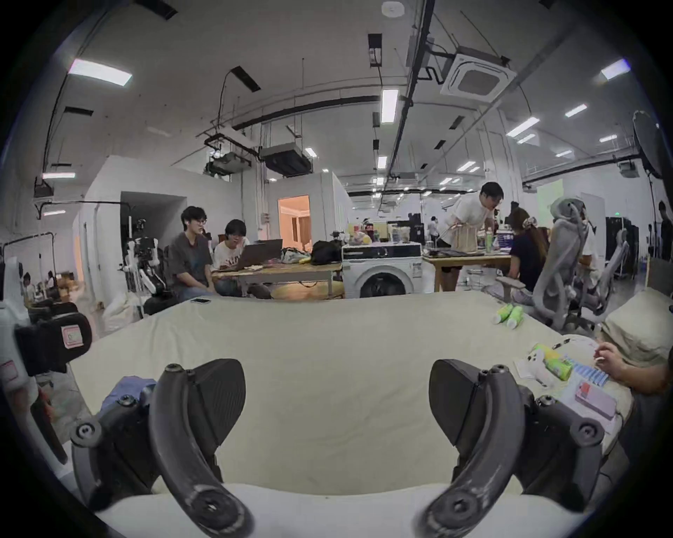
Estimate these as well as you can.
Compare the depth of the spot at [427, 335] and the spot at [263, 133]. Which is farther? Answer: That would be the spot at [263, 133].
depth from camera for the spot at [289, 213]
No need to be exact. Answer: Roughly 6.8 m from the viewpoint.
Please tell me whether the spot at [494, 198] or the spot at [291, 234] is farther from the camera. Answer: The spot at [291, 234] lies farther out.
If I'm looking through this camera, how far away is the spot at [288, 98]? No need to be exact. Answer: Looks like 4.0 m.
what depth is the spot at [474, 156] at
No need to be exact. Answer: Looks like 5.2 m.
